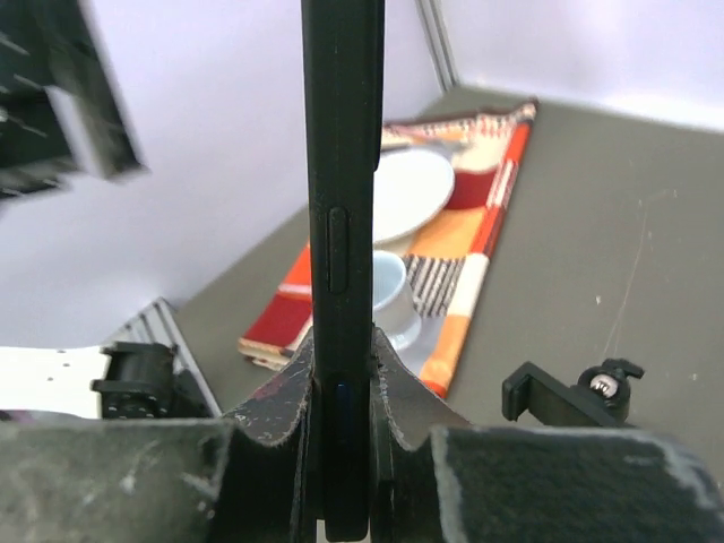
Is it the clamp bracket at (572,389) or the small cup at (385,283) that's closer to the camera?
=> the clamp bracket
Along the viewing direction, how far away is point (111,235)?
=> approximately 71.1 centimetres
Guess how far the white plate at (407,194) is from the lens.
=> approximately 69.3 centimetres
Where along the depth axis is point (213,127), counting from the camera?
=> approximately 72.5 centimetres
